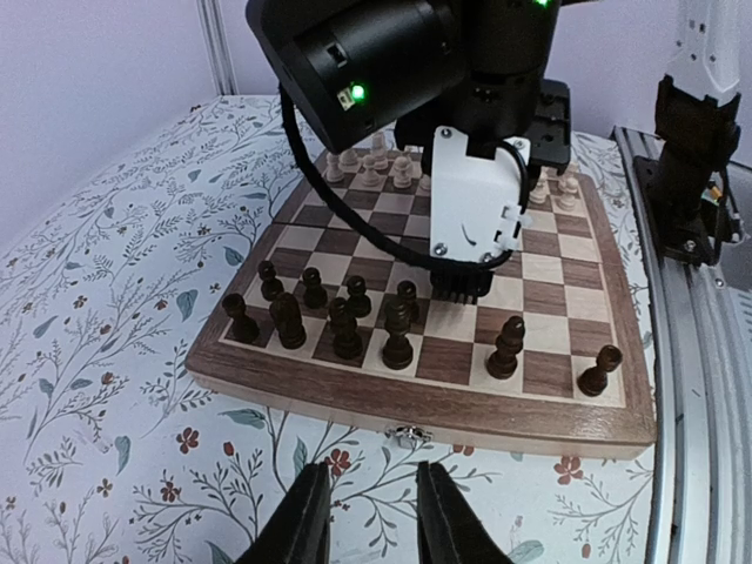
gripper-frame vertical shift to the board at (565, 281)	Down by 3 centimeters.
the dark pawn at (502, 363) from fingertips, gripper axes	Right by 7 centimeters, down by 4 centimeters, forward by 10 centimeters.
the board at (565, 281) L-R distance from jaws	Right by 13 centimeters.
